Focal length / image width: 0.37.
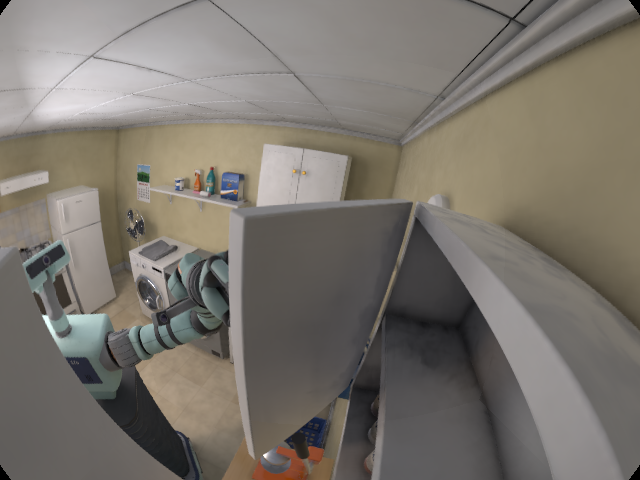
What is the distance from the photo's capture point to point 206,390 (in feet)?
5.29

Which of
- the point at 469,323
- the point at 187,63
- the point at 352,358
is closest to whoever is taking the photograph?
the point at 469,323

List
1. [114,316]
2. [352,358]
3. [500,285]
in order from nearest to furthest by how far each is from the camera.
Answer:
[500,285]
[352,358]
[114,316]

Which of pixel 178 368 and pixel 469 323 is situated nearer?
pixel 469 323

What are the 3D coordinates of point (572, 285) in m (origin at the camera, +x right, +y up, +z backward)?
(0.160, -0.029, -0.085)

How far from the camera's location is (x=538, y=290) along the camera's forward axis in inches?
2.82

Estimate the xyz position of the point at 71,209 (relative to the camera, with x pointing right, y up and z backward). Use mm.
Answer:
(-2546, 312, -1432)

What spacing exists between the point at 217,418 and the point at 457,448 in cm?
202.2

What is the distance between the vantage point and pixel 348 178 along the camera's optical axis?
5.917 feet

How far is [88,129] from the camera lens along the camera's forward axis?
1688 mm

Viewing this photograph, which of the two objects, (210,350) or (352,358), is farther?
(210,350)

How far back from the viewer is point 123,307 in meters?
2.16

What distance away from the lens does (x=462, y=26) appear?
18.5 cm

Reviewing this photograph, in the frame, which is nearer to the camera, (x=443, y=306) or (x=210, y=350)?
(x=443, y=306)

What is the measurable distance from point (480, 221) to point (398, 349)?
181 mm

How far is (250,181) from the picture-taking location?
1.99 meters

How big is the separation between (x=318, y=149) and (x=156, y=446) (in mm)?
2147

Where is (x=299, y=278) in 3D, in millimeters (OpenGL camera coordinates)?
(-13, -25, -149)

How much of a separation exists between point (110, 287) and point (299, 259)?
3353 mm

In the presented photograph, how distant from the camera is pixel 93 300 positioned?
1.84 metres

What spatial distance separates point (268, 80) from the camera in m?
0.65

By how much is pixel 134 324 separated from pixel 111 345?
7.595 feet

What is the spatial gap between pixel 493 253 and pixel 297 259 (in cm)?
11.9
